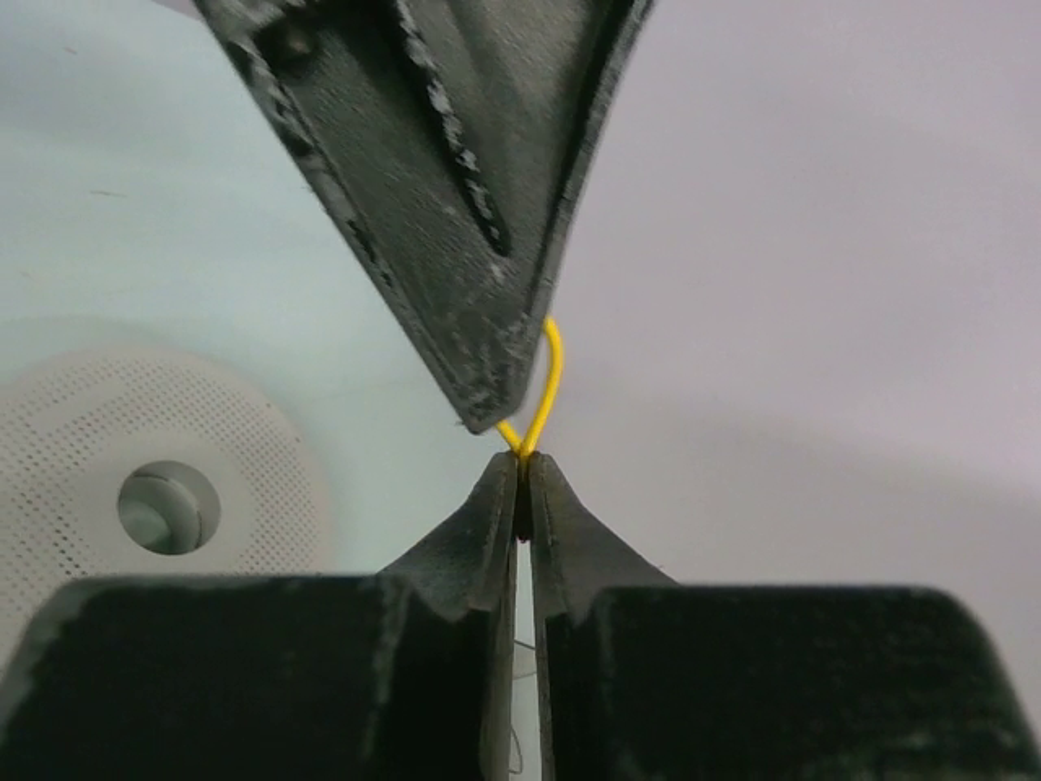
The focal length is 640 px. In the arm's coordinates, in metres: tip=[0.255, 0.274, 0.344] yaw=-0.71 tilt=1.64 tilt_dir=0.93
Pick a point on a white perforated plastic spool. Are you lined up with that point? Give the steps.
White perforated plastic spool: pixel (91, 415)
Where the gripper would land, going straight down: (32, 750)
Error right in the picture ≈ -0.064 m (measured in the arm's xy plane; from this camera angle, the point appears right of the landing spot)
Error up in the picture ≈ 0.135 m
Picture right, in the arm's axes = (cos(yaw), sin(yaw)) = (cos(-0.71), sin(-0.71)) = (0.758, -0.652)
Picture up, in the arm's axes = (-sin(yaw), cos(yaw)) = (0.652, 0.758)
Move = error right × picture right + error up × picture up = -0.064 × (0.758, -0.652) + 0.135 × (0.652, 0.758) = (0.040, 0.144) m
Goal = tip + move = (0.255, 0.274) + (0.040, 0.144) = (0.295, 0.418) m
Length of the move = √(0.040² + 0.144²) = 0.149 m
Lined up (within 0.02 m)? 0.149 ≥ 0.02, so no
